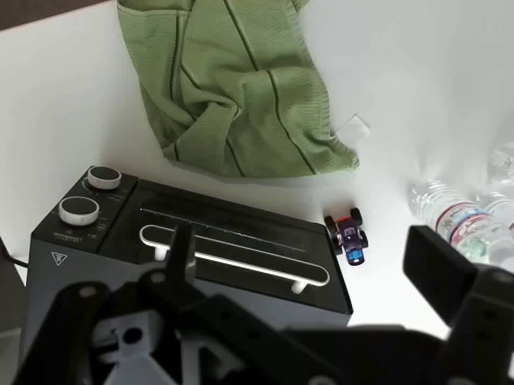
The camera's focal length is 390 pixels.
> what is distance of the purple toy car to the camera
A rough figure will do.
About 575 mm.
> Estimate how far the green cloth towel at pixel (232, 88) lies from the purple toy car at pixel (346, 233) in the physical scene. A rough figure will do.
About 265 mm.
